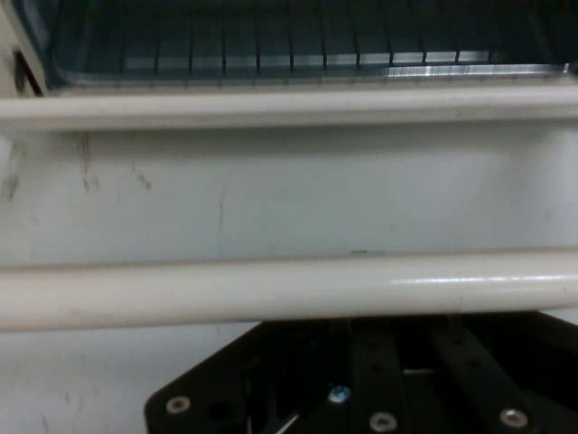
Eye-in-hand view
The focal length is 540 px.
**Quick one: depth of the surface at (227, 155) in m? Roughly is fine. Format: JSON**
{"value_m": 0.37}

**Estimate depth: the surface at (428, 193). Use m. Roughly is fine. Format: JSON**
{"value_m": 0.36}

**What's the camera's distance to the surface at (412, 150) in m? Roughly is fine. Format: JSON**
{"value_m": 0.37}

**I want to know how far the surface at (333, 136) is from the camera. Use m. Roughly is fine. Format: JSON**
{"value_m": 0.38}

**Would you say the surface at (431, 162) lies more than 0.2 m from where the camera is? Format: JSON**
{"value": true}

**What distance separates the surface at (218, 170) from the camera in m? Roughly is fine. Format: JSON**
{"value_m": 0.36}

